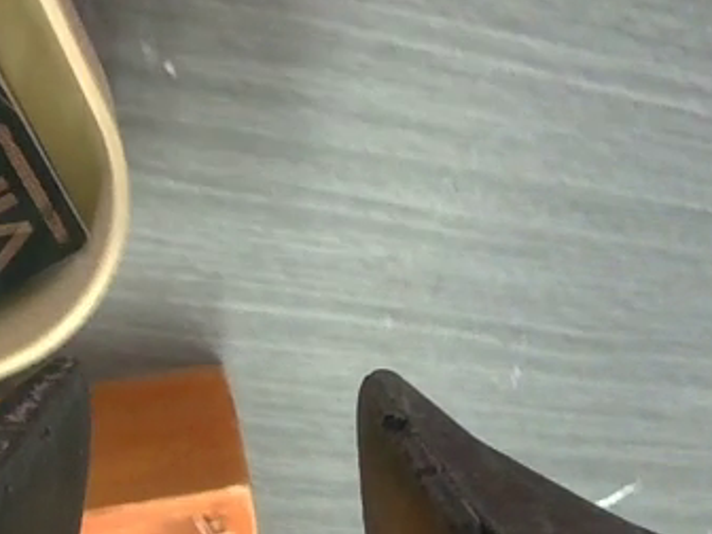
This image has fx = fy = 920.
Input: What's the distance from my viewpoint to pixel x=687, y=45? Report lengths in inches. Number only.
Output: 8.6
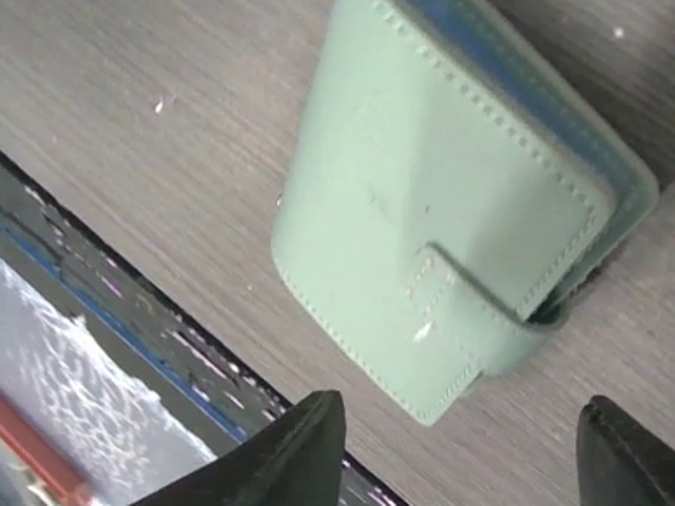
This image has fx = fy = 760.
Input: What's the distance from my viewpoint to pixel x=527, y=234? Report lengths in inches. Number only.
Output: 5.6
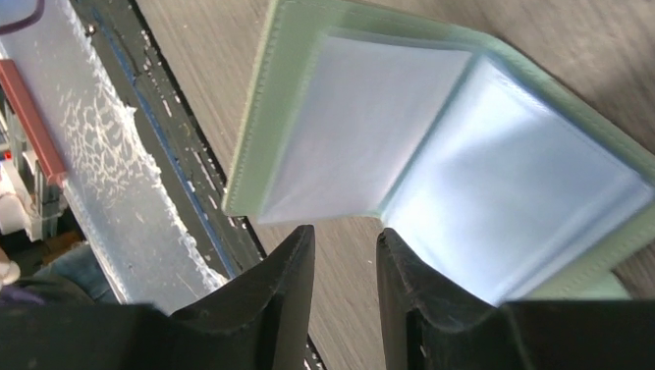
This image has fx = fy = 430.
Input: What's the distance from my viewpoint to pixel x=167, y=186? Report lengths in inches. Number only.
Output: 16.2
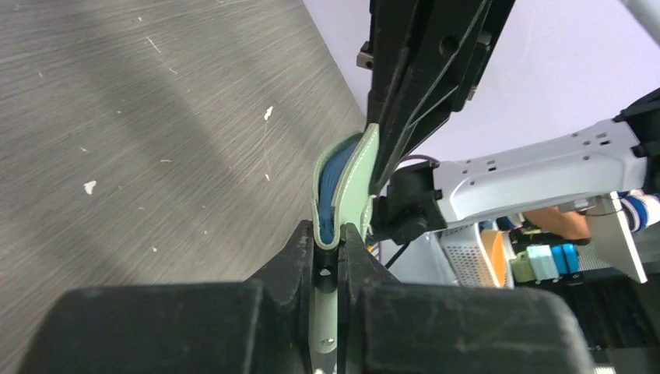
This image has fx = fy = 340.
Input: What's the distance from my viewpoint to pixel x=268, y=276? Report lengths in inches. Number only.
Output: 3.4
